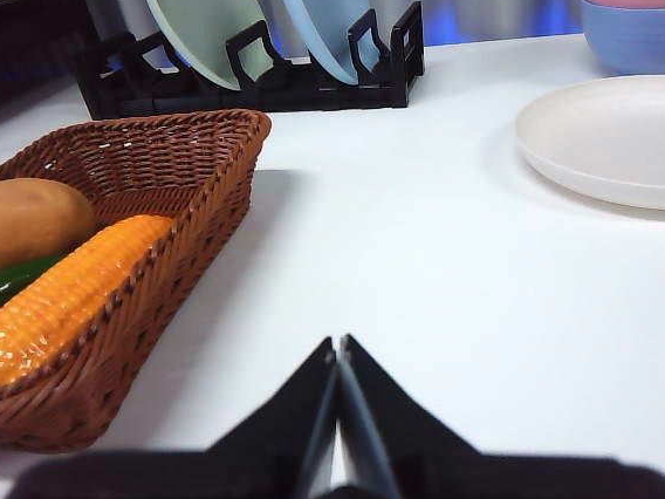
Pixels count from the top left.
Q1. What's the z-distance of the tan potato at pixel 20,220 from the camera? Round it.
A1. 32 cm

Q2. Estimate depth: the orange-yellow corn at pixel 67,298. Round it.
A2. 26 cm

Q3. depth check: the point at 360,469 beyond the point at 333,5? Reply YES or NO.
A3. NO

